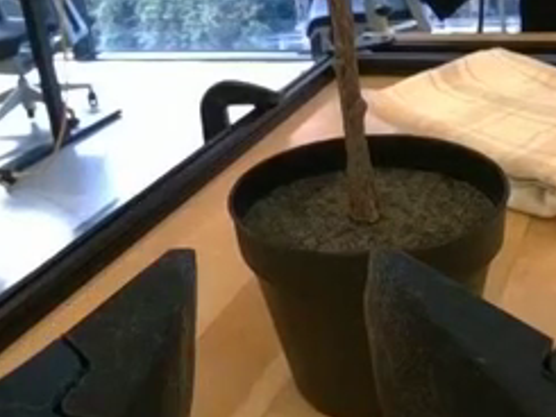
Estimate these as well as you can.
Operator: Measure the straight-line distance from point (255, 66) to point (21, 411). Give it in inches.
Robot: About 139.5 in.
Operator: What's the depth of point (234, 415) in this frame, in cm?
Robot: About 35.1 cm.
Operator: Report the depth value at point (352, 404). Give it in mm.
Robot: About 333 mm.
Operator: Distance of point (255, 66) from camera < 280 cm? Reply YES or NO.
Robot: NO.
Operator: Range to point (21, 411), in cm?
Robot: About 6.0 cm.
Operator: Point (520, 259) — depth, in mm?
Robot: About 444 mm.
